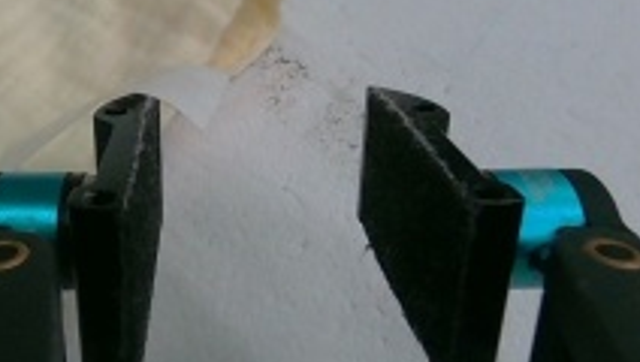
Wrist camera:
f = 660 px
By my estimate, the spot at pixel (1,19) is 7 inches from the camera.
The camera is separated from the spot at pixel (252,28) by 7 inches.
The spot at pixel (605,273) and the spot at pixel (167,7) sit about 5 inches from each other.
The real-world distance between the spot at pixel (46,245) and the spot at pixel (1,19) is approximately 5 inches.
The depth of the spot at pixel (424,88) is 8 inches.
Seen from the camera, of the spot at pixel (167,7) and the spot at pixel (46,245) the further one is the spot at pixel (167,7).
From the spot at pixel (424,88) to the spot at pixel (252,28) it is 2 inches.
